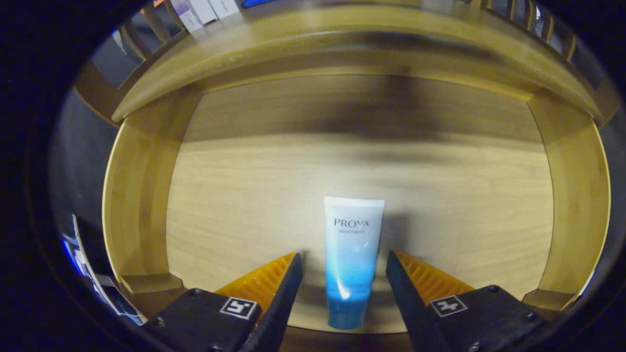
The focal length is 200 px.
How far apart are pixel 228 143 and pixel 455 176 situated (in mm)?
237

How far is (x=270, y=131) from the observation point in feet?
0.66

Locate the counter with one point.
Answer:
(341, 22)

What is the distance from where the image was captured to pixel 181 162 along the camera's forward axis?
22.7cm

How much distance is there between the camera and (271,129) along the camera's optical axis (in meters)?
0.20

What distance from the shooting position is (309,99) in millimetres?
199

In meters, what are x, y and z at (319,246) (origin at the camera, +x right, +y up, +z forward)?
(0.003, -0.068, 0.157)

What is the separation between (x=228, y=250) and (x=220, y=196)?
64 mm

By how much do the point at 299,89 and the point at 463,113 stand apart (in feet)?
0.61

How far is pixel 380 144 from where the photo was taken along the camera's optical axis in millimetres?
166

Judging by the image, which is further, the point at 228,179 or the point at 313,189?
the point at 228,179

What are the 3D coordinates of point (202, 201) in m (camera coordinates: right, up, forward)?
(-0.129, -0.033, 0.198)

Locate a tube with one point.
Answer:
[350, 255]

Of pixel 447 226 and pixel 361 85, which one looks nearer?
pixel 447 226

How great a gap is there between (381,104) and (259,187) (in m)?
0.15

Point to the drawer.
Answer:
[145, 200]

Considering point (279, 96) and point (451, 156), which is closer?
point (451, 156)

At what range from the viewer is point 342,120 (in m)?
0.18

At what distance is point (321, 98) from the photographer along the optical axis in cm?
19.6

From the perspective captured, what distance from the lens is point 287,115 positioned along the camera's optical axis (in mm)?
200
